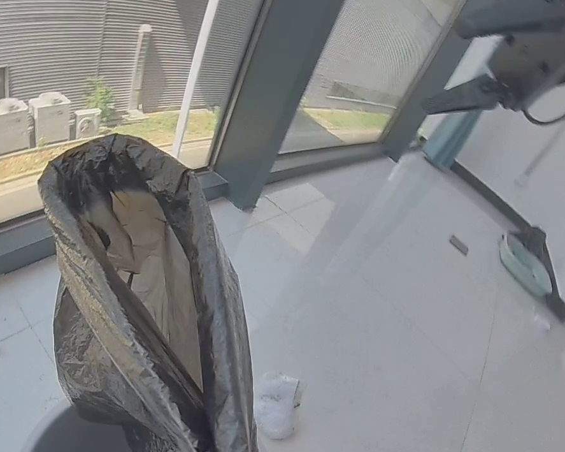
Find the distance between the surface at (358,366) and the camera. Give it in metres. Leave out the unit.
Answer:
0.700
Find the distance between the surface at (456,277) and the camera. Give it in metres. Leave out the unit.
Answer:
1.281
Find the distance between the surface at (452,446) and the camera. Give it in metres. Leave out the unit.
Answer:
0.626
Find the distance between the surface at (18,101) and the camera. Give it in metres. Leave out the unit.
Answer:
0.467
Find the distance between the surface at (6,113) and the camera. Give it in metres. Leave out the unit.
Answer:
0.458
